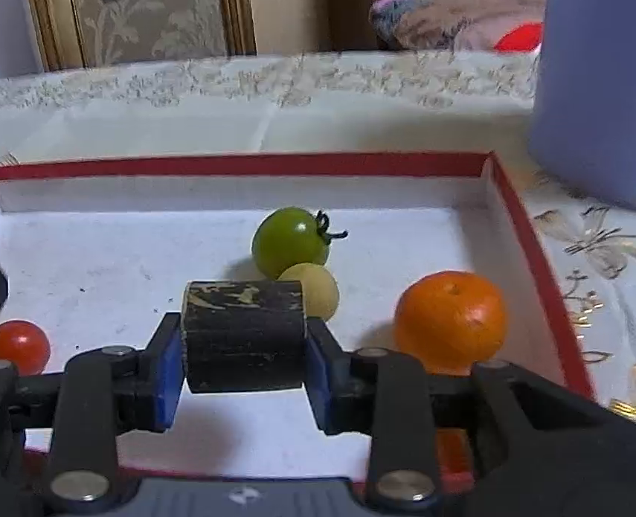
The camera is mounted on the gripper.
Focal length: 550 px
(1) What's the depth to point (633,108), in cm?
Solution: 28.3 cm
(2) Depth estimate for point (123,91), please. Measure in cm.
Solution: 52.4 cm
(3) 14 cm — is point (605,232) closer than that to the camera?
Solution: nope
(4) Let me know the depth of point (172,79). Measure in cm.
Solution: 54.0 cm
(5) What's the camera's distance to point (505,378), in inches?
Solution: 3.5 in
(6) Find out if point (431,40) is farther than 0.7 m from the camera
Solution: yep
